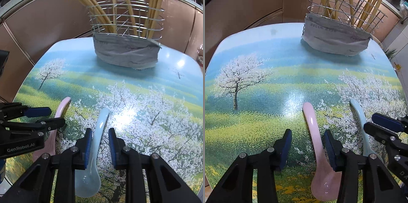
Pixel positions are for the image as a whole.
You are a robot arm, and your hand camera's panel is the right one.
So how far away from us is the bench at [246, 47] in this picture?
About 16.5 centimeters.
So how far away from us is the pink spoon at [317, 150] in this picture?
About 11.7 centimeters.
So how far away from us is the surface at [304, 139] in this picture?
About 12.4 centimeters.
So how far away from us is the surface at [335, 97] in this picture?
About 15.2 centimeters.
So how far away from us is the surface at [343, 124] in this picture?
About 13.9 centimeters.
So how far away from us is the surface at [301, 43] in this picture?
About 18.3 centimeters.
